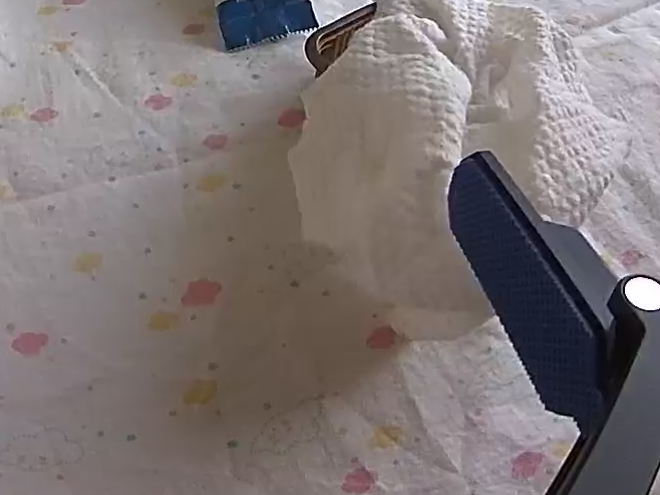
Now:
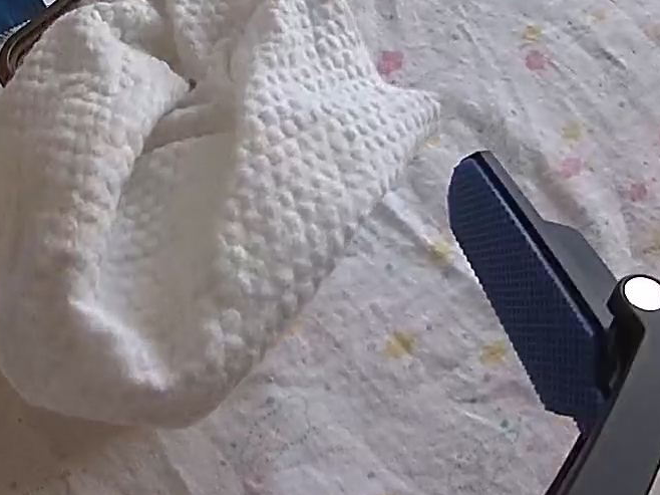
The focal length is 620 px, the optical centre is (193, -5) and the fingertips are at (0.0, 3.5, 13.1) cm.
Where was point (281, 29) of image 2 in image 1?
[547, 54]
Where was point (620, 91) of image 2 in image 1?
out of view
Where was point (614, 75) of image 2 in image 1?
out of view
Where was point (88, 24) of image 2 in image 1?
[409, 25]
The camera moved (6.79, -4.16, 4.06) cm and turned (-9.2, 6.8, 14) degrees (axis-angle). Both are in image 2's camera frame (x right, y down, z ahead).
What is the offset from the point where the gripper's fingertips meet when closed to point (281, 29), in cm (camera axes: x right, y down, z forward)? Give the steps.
Match in image 1: (547, 54)
Lens distortion: too large to triangulate
Depth by eye ≈ 14.1 cm
Right of the camera = (x - centre x) · depth / focal length = (281 - 193) · 14.1 / 620 = 2.0 cm
Down from the camera = (y - centre y) · depth / focal length = (29 - (-5)) · 14.1 / 620 = 0.8 cm
Offset = (right, down, depth) - fingertips = (2.0, 0.8, 14.1) - (0.0, 3.5, 13.1) = (2.0, -2.7, 1.0) cm
Between the fingers? no
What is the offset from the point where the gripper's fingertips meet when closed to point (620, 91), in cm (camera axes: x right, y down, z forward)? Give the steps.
Match in image 1: out of view, so can't triangulate
Depth by eye ≈ 18.0 cm
Right of the camera ≈ 15.1 cm
Down from the camera ≈ 3.4 cm
Offset = (right, down, depth) - fingertips = (15.1, 3.4, 18.0) - (0.0, 3.5, 13.1) = (15.1, -0.1, 4.9) cm
Between the fingers? no
